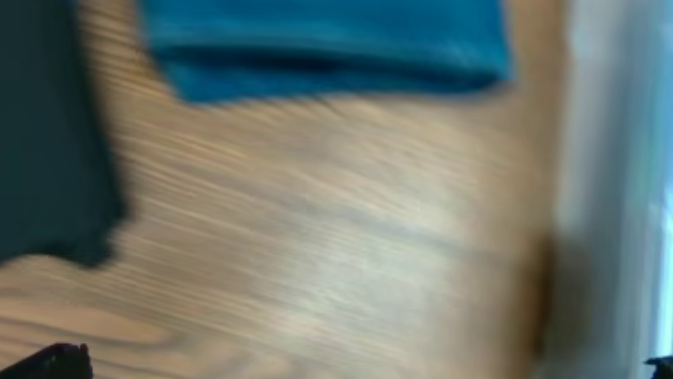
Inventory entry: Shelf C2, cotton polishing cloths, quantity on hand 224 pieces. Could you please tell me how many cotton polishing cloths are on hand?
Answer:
There are 224 cotton polishing cloths on hand.
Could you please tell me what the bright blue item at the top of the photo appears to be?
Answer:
It appears to be a piece of folded blue fabric.
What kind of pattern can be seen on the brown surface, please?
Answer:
Streaky wood grain
I'd like to know how much farther the spot at (549, 50) is than the spot at (335, 0) from where the camera is.
Answer:
7.7 centimeters.
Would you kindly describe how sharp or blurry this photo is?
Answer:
Quite blurry
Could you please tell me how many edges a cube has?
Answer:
Twelve edges
